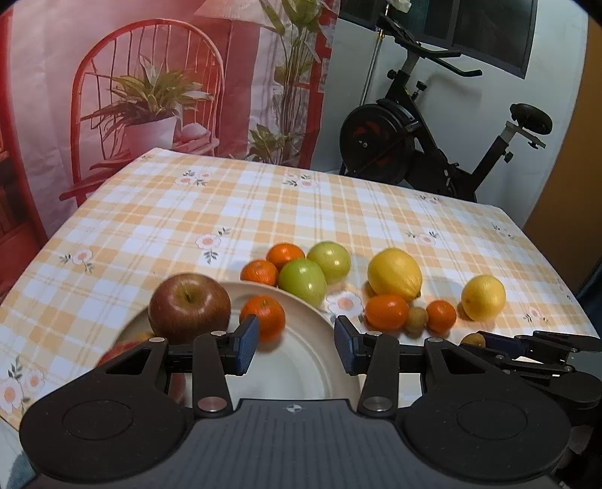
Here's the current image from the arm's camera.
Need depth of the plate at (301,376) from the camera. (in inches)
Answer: 8.4 inches.
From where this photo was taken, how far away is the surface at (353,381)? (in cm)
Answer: 19.7 centimeters.
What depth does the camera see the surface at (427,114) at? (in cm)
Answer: 133.3 centimeters.
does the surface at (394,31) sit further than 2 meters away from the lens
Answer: No.
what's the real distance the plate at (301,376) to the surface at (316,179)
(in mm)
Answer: 387 millimeters.
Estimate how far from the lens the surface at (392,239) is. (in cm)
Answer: 39.4 centimeters.
